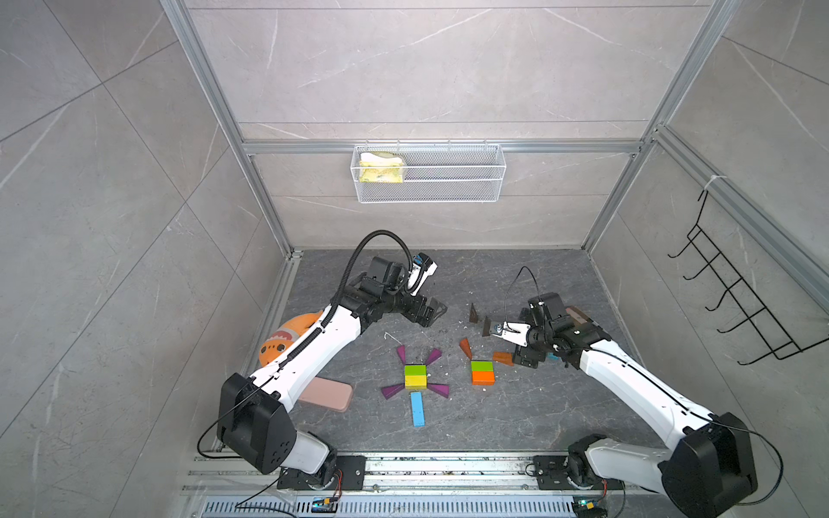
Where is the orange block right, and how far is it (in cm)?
(485, 378), 87.7 cm
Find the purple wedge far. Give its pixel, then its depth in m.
(435, 354), 0.932 m
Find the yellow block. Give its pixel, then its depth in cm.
(411, 382), 86.4 cm
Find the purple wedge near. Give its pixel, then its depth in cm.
(388, 391), 86.0 cm
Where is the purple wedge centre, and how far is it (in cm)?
(443, 390), 85.9 cm
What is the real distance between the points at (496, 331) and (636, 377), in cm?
29.7
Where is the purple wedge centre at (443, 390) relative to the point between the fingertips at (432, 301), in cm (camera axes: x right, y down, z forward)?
3.1, 25.0, 6.8
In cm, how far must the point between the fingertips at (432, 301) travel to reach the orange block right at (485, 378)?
28.2
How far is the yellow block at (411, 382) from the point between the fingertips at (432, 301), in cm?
24.8
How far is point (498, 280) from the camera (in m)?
1.13
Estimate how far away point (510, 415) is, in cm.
83.6
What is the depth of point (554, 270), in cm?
116.8
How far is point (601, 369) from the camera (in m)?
0.53
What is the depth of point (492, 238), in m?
1.24
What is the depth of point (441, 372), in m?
0.92
